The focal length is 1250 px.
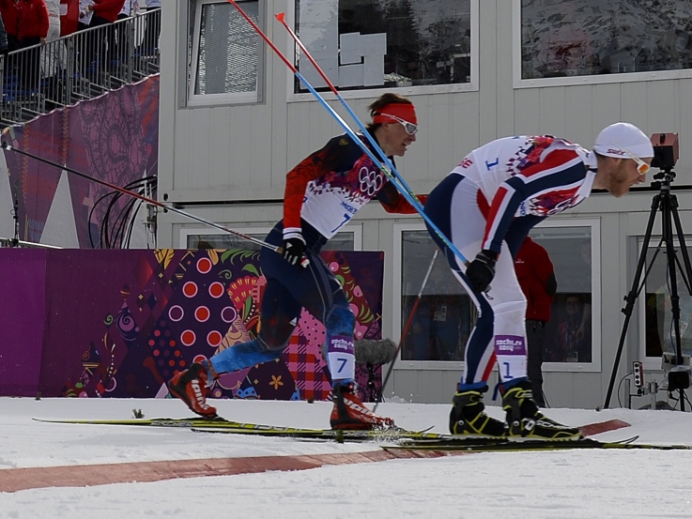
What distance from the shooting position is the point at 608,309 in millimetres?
10607

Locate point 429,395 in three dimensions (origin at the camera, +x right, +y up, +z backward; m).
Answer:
(0.74, -1.21, -11.05)

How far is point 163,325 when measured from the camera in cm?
947

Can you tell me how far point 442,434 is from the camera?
5740 millimetres

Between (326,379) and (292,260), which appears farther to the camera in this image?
(326,379)

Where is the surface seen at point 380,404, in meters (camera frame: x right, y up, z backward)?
(0.24, -1.00, -8.61)

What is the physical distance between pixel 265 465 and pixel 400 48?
826 centimetres

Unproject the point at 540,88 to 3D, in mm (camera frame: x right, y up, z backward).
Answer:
(1738, 1529, -11075)

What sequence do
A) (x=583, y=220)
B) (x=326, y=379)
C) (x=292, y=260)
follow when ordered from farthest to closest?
(x=583, y=220), (x=326, y=379), (x=292, y=260)

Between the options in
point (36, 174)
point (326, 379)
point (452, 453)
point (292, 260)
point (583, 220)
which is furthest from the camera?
point (36, 174)

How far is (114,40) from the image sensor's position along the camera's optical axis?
62.7 ft

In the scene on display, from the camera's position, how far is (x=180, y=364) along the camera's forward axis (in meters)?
9.33

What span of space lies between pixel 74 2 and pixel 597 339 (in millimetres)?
10486

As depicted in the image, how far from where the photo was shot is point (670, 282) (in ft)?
28.1

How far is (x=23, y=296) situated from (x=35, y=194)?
28.9 feet

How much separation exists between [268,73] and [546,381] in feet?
13.2

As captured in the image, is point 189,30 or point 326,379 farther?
point 189,30

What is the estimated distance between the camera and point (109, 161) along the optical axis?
20000mm

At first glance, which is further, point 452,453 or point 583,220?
point 583,220

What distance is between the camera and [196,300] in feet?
31.2

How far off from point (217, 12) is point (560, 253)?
434 cm

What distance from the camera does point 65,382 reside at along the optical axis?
9.46 m

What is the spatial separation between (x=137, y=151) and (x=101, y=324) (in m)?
11.6
